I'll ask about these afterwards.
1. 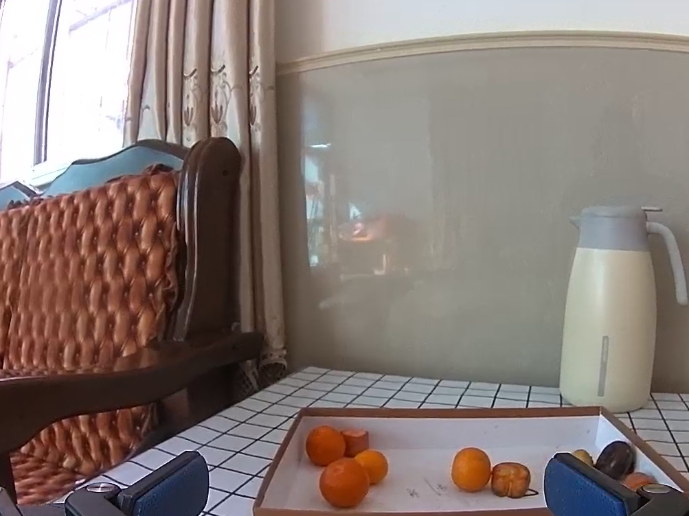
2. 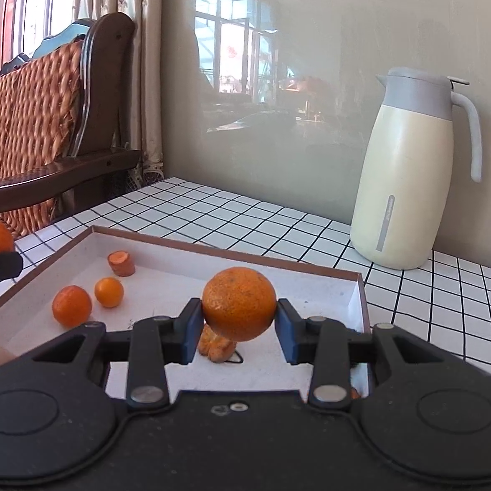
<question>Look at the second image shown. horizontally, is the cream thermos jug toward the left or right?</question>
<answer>right</answer>
